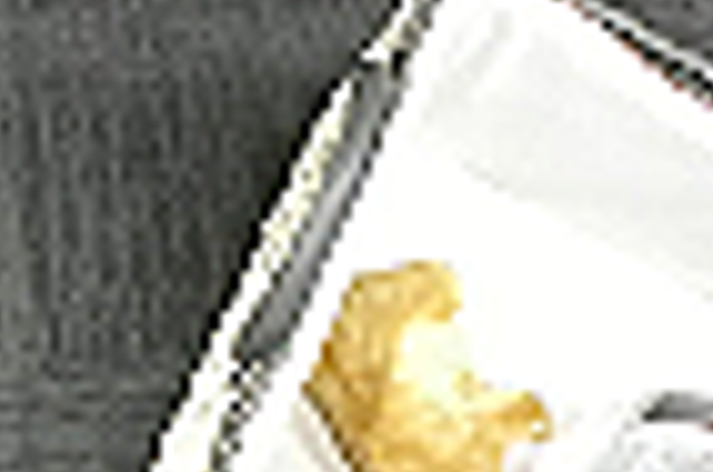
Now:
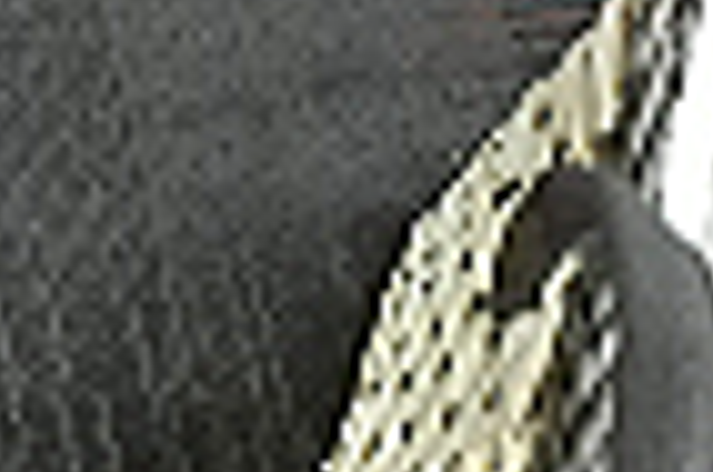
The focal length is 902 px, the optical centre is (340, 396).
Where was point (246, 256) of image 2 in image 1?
[231, 98]
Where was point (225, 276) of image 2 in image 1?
[218, 108]
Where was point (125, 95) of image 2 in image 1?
out of view
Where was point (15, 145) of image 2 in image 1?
[100, 10]
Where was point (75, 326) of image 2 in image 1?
[127, 125]
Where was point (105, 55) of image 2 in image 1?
out of view
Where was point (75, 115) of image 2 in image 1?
out of view
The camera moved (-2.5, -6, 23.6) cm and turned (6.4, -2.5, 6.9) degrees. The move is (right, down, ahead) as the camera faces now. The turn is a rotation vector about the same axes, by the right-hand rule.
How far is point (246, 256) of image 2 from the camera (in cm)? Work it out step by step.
Match in image 1: (231, 98)
Lens distortion: small
With the camera's turn undone = (231, 98) rotated by (-6.4, 2.5, -6.9) degrees = (245, 219)
Disparity in y = 219 − 256 = -37 px
Pixels from centre = 219 − 396 = -177 px
Depth = (focal length × move down − pixels from centre × move ahead) ÷ disparity = (902 × (-6) − (-177) × 23.6) ÷ (-37) = (-5412 − (-4177.2)) ÷ (-37) = -1234.8 ÷ (-37) = 33.4 cm
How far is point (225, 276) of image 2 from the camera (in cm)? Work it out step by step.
Match in image 1: (218, 108)
Lens distortion: small
With the camera's turn undone = (218, 108) rotated by (-6.4, 2.5, -6.9) degrees = (234, 230)
Disparity in y = 230 − 276 = -46 px
Pixels from centre = 230 − 396 = -166 px
Depth = (focal length × move down − pixels from centre × move ahead) ÷ disparity = (902 × (-6) − (-166) × 23.6) ÷ (-46) = (-5412 − (-3917.6)) ÷ (-46) = -1494.4 ÷ (-46) = 32.5 cm
